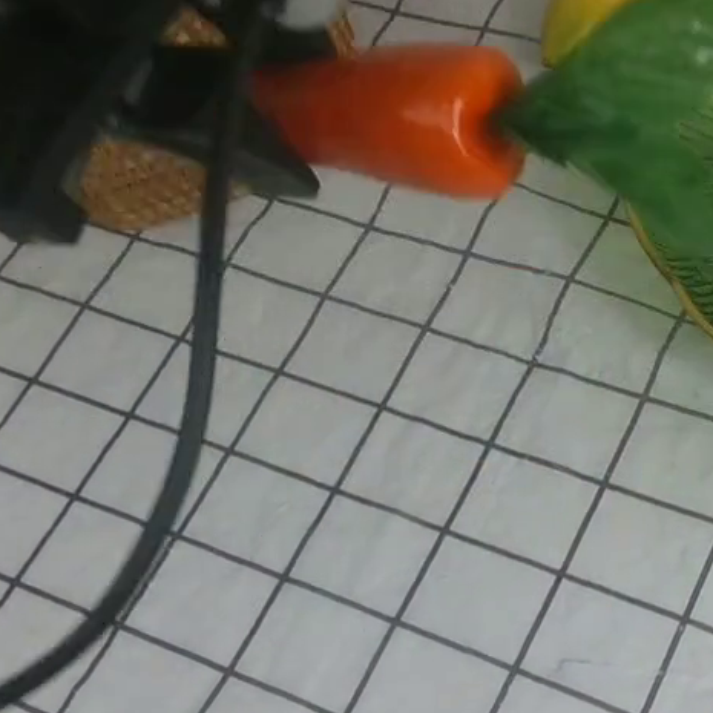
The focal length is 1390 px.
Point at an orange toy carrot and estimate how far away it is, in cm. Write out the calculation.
Position in the image: (381, 114)
Endpoints: (388, 48), (388, 181)
Apparent size = 181 − 48 = 133 px
Physical size ≈ 3.1 cm
Distance from the camera = focal length × physical size / apparent size = 1390 × 3.1 / 133 = 32.4 cm
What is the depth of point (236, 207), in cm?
61.2
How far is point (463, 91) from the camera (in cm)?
31.4
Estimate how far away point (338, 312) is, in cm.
57.6
